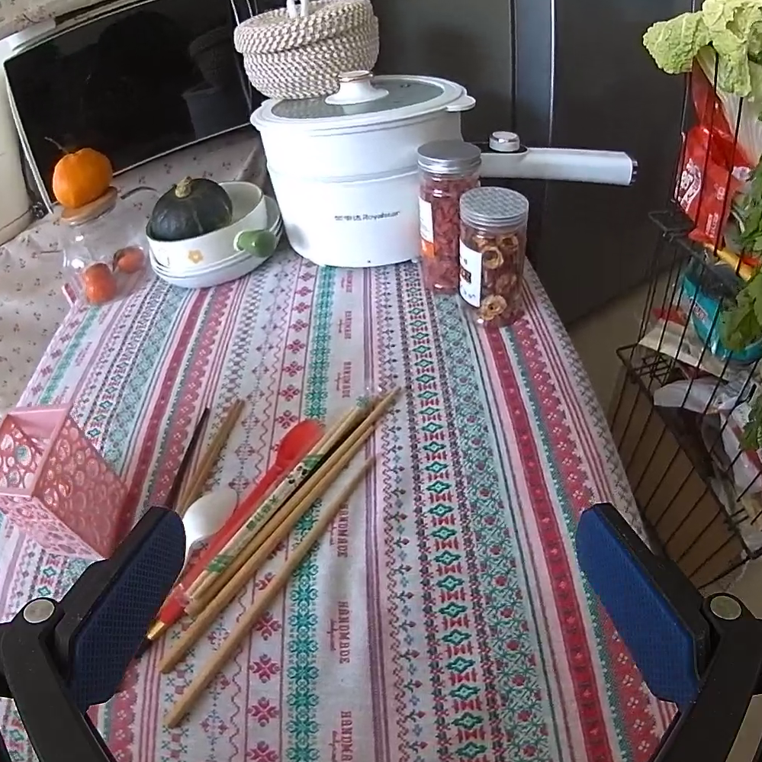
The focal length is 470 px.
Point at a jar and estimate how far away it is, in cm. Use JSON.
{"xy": [492, 211], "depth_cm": 35.1}
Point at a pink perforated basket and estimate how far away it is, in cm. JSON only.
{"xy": [43, 473], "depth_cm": 23.0}
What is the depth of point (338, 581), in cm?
27.2
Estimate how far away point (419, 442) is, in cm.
34.4
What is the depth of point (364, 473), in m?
0.33
